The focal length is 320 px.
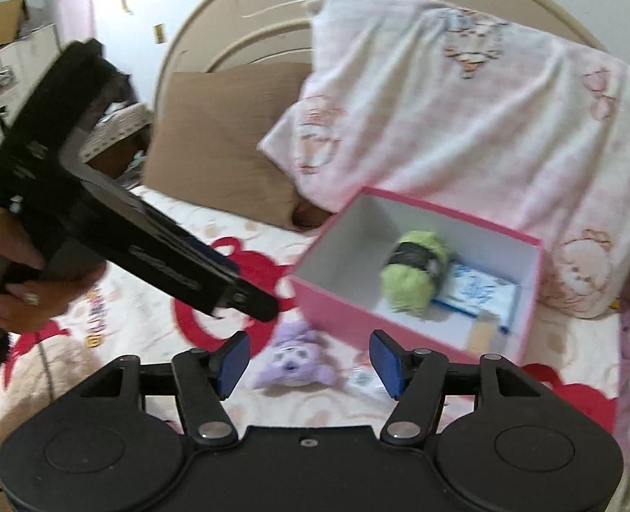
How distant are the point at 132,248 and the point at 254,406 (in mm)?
315

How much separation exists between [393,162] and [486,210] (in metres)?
0.15

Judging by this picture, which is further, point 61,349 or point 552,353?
point 552,353

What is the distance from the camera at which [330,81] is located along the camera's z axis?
44.5 cm

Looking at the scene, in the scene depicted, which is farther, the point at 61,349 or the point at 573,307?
the point at 573,307

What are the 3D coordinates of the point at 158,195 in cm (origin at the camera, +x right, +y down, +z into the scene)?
(-42.4, -16.9, 78.9)

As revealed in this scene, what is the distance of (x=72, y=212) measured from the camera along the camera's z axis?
0.10 meters

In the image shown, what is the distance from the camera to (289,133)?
53.3 cm

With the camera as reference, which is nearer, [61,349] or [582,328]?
[61,349]

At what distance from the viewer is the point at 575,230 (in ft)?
1.06

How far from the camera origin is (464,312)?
1.337 feet

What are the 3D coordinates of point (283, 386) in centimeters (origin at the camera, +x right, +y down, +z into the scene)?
(-3.9, 16.5, 38.1)

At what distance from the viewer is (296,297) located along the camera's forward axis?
39.5cm

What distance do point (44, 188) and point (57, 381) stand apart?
0.942ft

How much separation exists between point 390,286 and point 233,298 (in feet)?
0.93

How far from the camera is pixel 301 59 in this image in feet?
1.96

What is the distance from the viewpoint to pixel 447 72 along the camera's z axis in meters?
0.35

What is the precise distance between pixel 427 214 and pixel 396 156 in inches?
3.85

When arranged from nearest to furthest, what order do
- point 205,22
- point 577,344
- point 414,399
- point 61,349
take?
1. point 414,399
2. point 61,349
3. point 577,344
4. point 205,22

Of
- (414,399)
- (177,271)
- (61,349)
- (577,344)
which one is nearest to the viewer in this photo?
(414,399)

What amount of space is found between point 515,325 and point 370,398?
0.20 metres

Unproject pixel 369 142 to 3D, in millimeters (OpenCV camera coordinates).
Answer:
(83, -171, 457)

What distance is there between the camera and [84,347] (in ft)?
1.12
